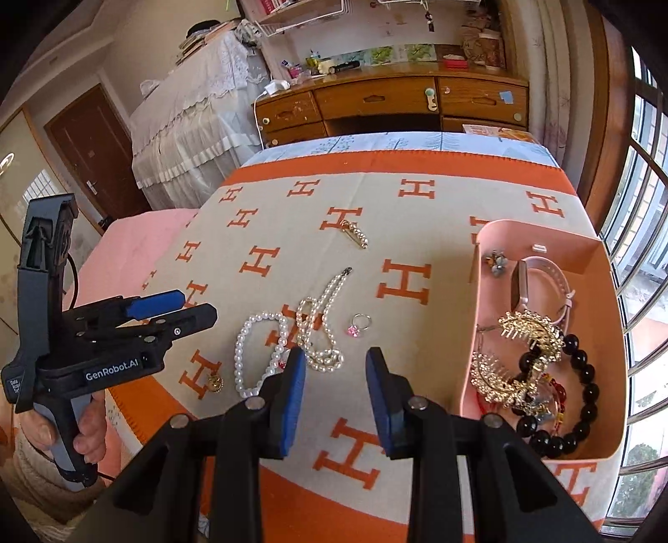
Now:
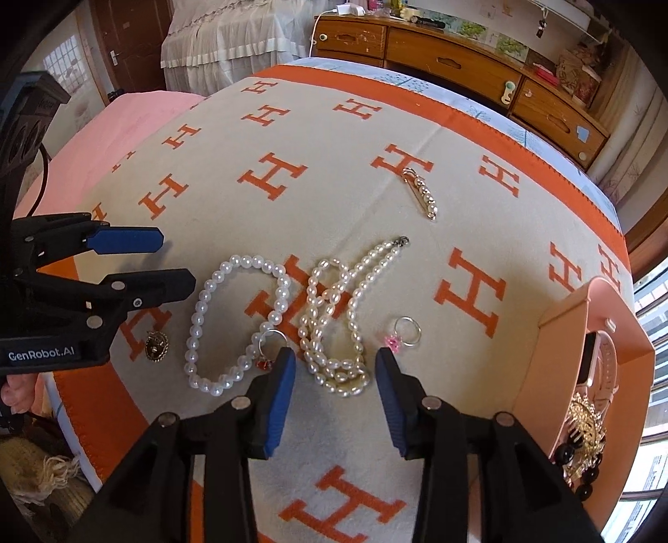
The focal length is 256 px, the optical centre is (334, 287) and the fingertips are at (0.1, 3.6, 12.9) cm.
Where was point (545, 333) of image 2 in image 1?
[474, 284]
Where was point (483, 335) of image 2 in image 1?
[419, 305]
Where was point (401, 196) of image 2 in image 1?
[342, 242]
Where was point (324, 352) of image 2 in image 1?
[314, 349]
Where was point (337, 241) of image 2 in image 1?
[307, 286]
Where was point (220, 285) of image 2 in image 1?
[247, 336]
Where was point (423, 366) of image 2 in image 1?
[378, 339]
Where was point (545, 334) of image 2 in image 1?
[474, 284]
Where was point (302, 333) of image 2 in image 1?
[300, 344]
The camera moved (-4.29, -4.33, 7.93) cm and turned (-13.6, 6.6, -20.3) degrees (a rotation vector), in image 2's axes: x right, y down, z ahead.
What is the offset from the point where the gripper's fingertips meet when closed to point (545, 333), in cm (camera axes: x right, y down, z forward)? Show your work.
Same point in image 1: (474, 284)
Lens distortion: too large to triangulate
Depth ≈ 12.1 cm
Right of the camera ≈ 13.6 cm
Down from the camera ≈ 3.0 cm
Offset = (right, down, depth) - fingertips = (13.6, 3.0, 12.1) - (0.1, 3.6, 12.9) = (13.5, -0.6, -0.8) cm
Between the fingers? no
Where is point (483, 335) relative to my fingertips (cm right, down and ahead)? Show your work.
Same point in image 1: (419, 305)
Lens distortion: too large to triangulate
Depth ≈ 13.2 cm
Right of the camera ≈ 8.8 cm
Down from the camera ≈ 2.8 cm
Offset = (right, down, depth) - fingertips = (8.8, 2.8, 13.2) - (0.1, 3.6, 12.9) = (8.7, -0.8, 0.3) cm
Between the fingers? no
